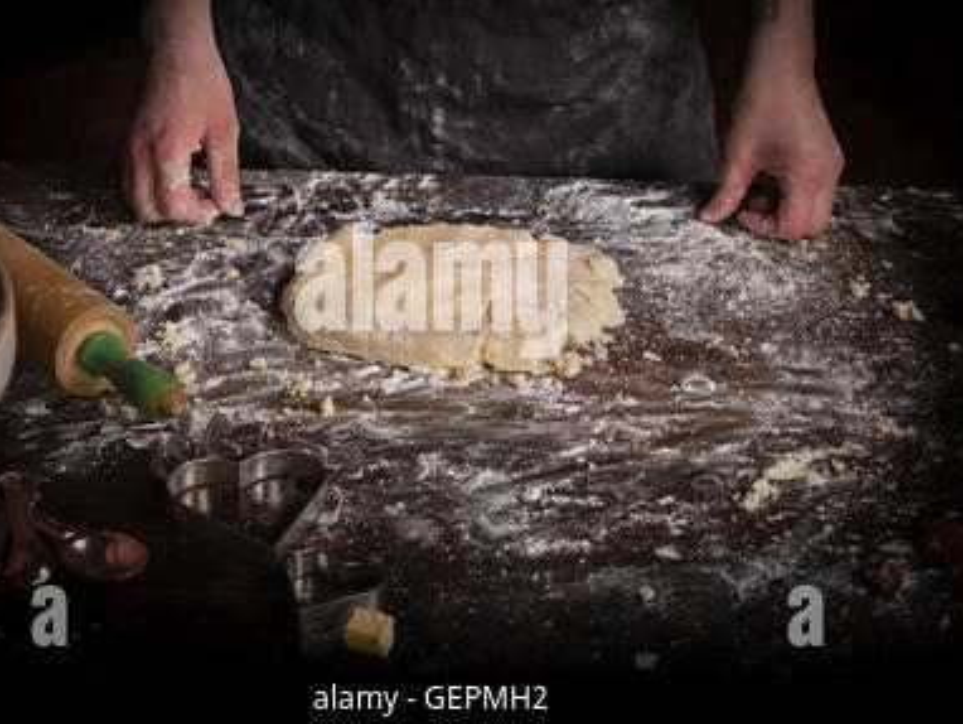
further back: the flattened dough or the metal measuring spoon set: The flattened dough
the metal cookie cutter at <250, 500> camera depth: 104.1 centimetres
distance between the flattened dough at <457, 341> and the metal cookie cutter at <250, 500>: 19.1 centimetres
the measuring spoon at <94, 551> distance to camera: 99.4 centimetres
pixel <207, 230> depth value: 130.6 centimetres
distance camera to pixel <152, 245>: 128.7 centimetres
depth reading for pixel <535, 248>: 123.7 centimetres
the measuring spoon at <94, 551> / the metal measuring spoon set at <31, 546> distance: 3.5 centimetres
